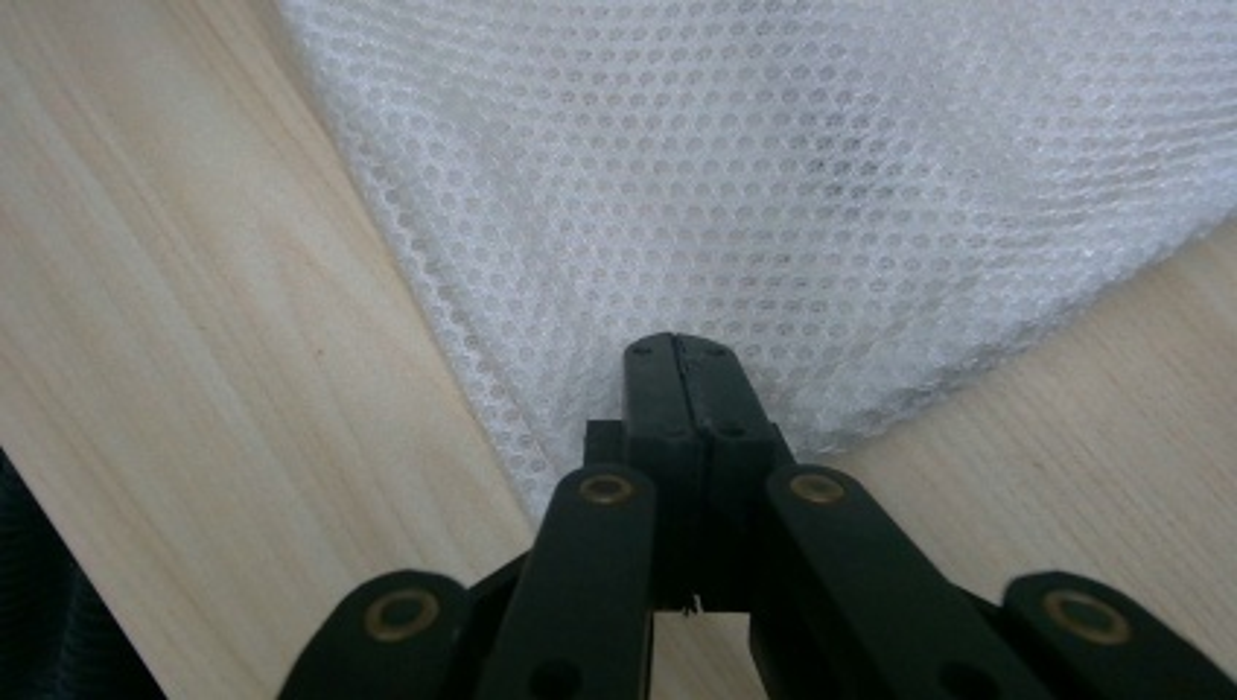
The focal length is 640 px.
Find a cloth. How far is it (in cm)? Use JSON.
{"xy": [835, 182], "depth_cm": 9.7}
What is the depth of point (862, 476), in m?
0.097
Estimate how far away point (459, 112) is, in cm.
10.1
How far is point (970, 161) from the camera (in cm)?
9.6
